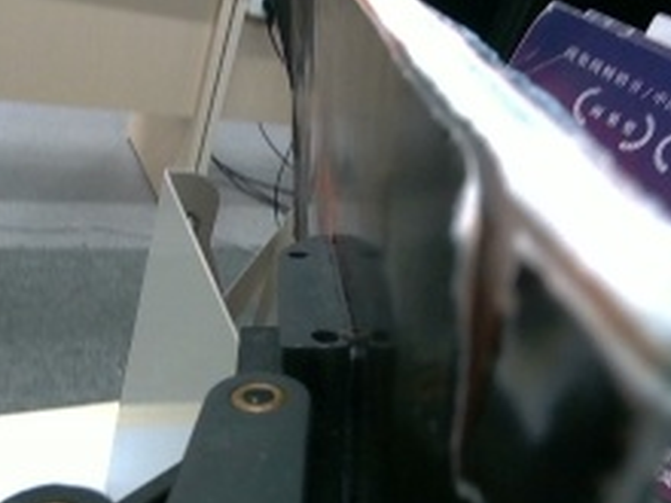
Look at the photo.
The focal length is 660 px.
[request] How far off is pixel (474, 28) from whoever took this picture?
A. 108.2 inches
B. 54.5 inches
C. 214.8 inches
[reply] B.
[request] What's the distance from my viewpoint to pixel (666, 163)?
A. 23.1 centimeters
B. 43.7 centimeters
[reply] A.
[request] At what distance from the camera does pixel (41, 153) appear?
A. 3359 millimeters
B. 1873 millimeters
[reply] B.
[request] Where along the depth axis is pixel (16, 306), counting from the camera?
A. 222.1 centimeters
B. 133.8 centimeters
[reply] B.
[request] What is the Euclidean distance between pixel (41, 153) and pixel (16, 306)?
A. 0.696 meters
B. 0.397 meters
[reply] A.
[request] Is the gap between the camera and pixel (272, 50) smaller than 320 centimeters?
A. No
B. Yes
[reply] B.
